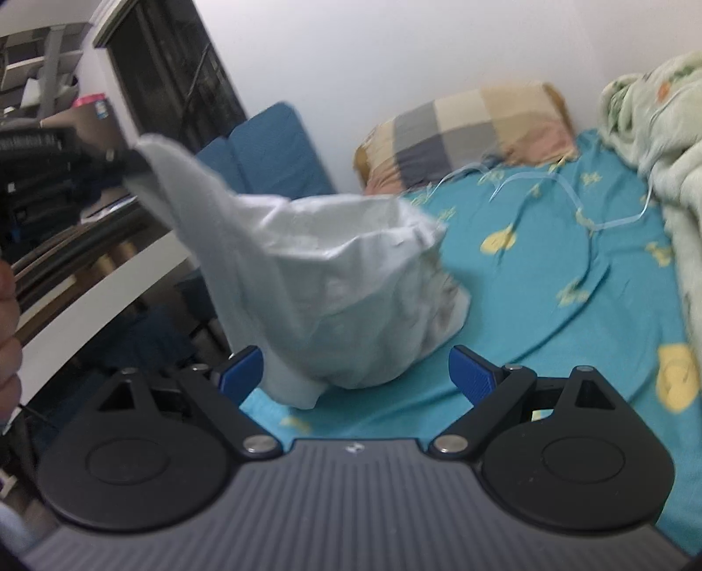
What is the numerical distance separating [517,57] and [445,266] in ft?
3.385

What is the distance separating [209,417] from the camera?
6.4 cm

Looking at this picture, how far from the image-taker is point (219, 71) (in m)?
1.352

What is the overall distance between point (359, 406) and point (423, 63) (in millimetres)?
1242

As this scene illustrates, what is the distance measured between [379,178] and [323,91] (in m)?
0.544

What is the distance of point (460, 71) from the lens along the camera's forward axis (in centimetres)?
103.5

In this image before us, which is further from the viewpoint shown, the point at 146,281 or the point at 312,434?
the point at 146,281

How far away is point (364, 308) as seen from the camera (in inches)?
10.69

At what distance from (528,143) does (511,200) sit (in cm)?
34.9

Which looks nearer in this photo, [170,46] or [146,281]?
[146,281]

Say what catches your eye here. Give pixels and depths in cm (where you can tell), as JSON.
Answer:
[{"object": "teal bed sheet", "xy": [549, 281], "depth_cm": 35.9}, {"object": "pale grey-white garment", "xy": [342, 281]}]

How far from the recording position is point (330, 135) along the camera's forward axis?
1341mm

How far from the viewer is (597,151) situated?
0.615m

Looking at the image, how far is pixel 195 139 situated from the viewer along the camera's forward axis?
1.643 m

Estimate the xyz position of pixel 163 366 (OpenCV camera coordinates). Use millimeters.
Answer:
(-771, 365, 1101)

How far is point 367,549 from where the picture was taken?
33mm

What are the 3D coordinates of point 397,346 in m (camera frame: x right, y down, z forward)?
(0.039, 0.068, 0.307)

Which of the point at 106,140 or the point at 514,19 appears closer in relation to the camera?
the point at 514,19
